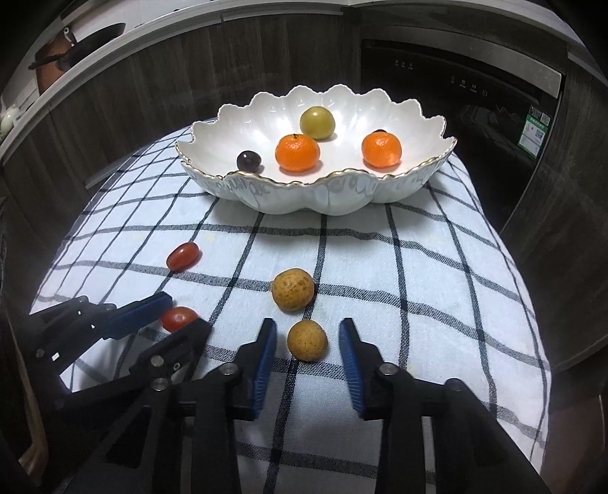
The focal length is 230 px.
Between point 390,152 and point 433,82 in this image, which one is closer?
point 390,152

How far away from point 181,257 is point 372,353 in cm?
16.0

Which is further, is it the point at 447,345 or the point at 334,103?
the point at 334,103

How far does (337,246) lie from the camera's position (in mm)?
181

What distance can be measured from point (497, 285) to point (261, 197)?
191mm

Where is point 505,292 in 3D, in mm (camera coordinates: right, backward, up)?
(157, -133, -24)

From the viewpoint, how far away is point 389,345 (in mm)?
129

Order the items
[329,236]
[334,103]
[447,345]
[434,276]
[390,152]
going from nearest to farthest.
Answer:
1. [447,345]
2. [434,276]
3. [329,236]
4. [390,152]
5. [334,103]

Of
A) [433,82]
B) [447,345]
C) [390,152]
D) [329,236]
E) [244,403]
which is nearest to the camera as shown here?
[244,403]

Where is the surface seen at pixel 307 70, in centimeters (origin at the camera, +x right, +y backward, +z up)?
(0.1, -55.1, 59.8)

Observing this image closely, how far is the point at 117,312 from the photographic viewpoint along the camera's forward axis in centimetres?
10.9

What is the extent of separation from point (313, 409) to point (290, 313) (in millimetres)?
63

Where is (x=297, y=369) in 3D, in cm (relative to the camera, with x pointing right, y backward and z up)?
(-0.5, -12.5, -6.2)

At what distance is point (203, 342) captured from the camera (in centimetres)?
13.6

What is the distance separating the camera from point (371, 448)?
0.301 ft

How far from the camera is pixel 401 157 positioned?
235 millimetres

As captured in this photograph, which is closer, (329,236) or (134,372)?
(134,372)

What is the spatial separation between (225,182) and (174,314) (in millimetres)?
94

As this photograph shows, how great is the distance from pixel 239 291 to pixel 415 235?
14.6 centimetres

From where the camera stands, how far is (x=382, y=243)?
178 mm

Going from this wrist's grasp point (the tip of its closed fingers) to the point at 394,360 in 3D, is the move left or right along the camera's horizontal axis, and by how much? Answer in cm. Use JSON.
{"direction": "right", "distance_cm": 5.1}

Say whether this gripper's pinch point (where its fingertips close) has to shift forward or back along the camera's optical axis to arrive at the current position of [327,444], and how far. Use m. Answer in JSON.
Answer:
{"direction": "back", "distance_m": 0.034}

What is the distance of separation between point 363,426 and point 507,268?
0.17 m

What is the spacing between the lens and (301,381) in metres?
0.12

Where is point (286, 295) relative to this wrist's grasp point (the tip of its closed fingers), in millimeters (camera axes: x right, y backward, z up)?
(-13, -8, 17)

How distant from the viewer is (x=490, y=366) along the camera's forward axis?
0.338 feet

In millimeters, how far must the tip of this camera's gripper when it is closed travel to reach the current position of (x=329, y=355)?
22
